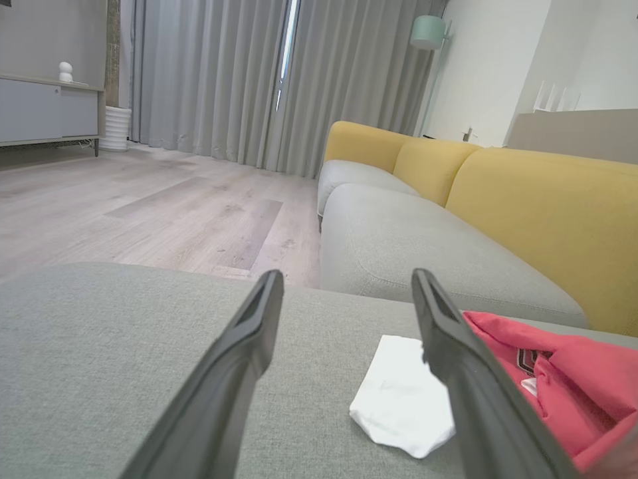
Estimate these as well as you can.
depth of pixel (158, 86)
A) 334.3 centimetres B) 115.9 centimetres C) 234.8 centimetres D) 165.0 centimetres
A
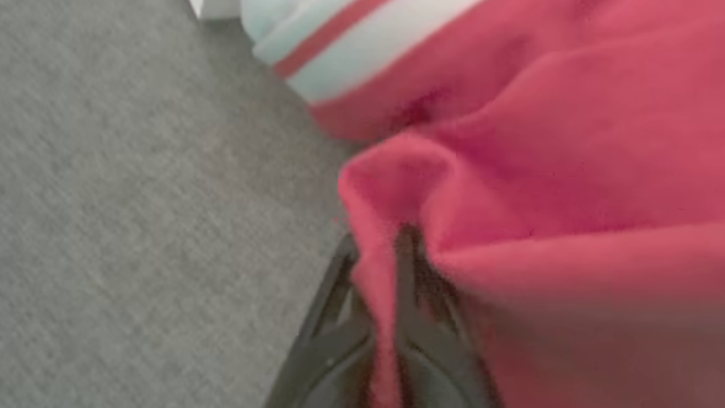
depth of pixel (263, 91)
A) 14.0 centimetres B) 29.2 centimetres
A
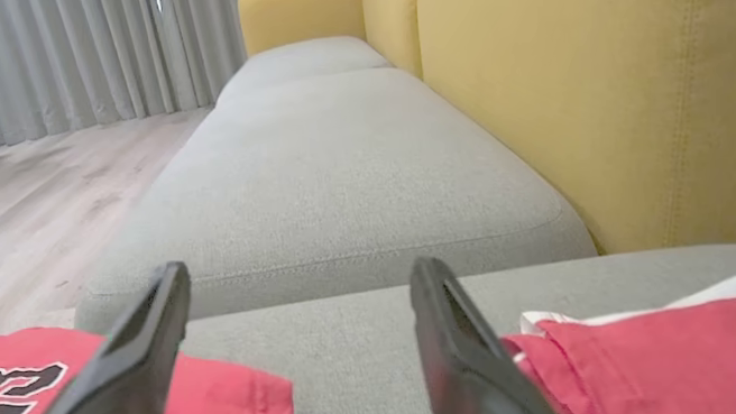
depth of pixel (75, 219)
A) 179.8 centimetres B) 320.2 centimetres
A
